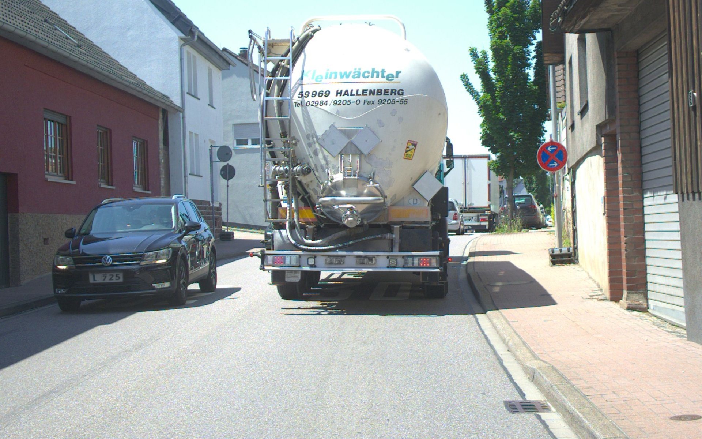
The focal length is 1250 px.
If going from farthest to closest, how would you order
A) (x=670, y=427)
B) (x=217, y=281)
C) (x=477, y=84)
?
1. (x=477, y=84)
2. (x=217, y=281)
3. (x=670, y=427)

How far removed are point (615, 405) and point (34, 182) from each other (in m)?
18.0

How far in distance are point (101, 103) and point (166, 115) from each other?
24.2 feet

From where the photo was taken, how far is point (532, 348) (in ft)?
40.1

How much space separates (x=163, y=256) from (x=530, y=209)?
125ft

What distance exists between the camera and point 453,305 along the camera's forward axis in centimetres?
1751

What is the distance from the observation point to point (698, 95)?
10.8 m

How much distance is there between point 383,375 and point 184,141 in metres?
31.6

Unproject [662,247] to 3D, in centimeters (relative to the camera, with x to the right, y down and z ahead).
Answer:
(376, 39, 1498)

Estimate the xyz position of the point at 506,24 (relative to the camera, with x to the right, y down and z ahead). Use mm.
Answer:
(5764, -6890, 45648)

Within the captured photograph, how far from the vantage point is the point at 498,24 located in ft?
153

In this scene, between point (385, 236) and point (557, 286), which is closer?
point (385, 236)

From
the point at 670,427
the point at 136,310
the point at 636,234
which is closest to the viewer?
the point at 670,427

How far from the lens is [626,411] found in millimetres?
8042

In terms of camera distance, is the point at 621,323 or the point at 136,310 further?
the point at 136,310

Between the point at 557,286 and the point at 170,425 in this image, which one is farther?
the point at 557,286

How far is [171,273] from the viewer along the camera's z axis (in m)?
17.9

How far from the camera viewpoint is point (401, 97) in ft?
51.5

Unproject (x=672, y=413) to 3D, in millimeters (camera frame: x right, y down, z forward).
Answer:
(2038, 1236, 7872)

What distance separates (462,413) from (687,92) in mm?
4131

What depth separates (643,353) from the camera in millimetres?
10941

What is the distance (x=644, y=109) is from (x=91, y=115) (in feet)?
54.8

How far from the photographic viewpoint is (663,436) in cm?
724
